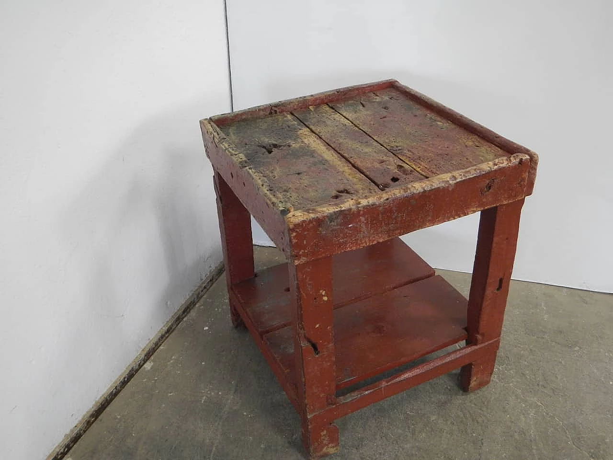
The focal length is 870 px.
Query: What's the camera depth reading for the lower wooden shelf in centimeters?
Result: Approximately 197 centimetres
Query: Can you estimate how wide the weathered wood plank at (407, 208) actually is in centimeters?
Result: Approximately 8 centimetres
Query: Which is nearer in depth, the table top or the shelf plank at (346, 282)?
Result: The table top
